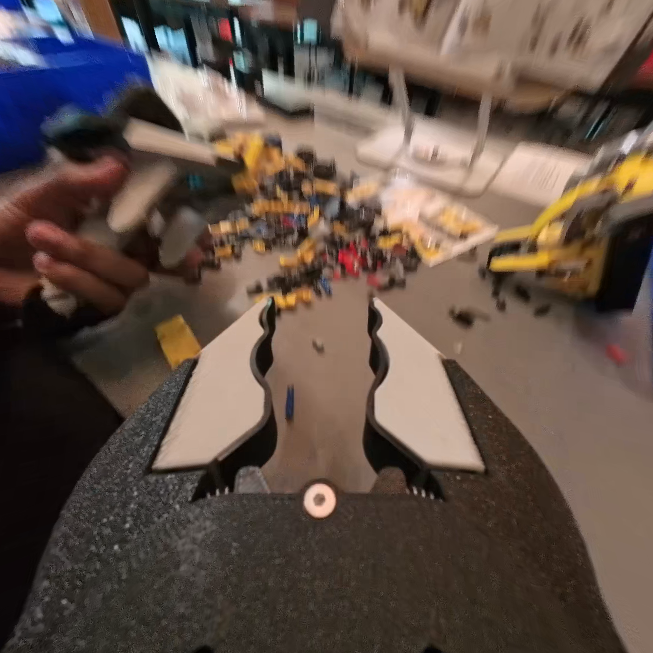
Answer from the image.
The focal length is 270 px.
### How far away does the surface at (338, 225) sit from the point where this was shot?
336 mm

### How far away does the surface at (21, 13) sit from the point where this was shot?
1210 mm

### How far away does the surface at (1, 548) sit from the point where this was shot?
130 mm

### How far away does the surface at (437, 250) sit from the point where this was shot?
324 mm

### How far away does the surface at (347, 413) sit from the point where this was shot?
199 mm

### How far away does the surface at (7, 38) sit from the point where this was shot?
422 mm

### Say the depth of the surface at (63, 148).
159 mm

